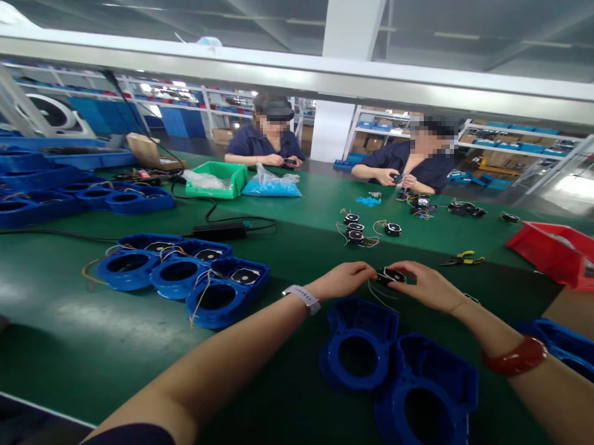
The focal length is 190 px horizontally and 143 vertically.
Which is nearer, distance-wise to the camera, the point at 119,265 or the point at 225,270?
the point at 225,270

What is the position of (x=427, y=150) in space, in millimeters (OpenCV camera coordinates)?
(677, -499, 926)

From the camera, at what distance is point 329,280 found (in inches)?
11.10

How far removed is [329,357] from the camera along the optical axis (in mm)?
246

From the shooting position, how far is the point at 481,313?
221mm

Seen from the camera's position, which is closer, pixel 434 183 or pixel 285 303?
pixel 285 303

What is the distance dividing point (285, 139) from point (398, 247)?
1072mm

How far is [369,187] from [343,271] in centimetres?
91.8

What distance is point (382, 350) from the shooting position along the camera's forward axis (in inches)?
9.94

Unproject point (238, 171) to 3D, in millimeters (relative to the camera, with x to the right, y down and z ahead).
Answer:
(-213, -253, 766)

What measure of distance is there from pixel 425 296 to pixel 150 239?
1.852 ft

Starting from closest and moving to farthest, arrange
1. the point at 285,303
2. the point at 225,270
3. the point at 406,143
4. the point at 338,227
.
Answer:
the point at 285,303
the point at 225,270
the point at 338,227
the point at 406,143

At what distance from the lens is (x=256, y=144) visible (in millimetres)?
1154

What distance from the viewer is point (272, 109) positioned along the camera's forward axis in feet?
3.218

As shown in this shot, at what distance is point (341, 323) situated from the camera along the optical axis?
28.4 cm

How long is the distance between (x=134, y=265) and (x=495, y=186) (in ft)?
19.729

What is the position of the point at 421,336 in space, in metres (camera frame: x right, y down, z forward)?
(0.187, 0.230, 0.262)

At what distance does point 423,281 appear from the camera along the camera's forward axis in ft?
0.916

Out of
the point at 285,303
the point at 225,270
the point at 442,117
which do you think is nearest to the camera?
the point at 285,303

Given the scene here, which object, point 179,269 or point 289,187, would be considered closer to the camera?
point 179,269

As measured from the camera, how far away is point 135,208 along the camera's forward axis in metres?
0.615

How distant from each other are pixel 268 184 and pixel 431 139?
0.934m

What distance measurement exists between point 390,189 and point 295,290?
1.017m
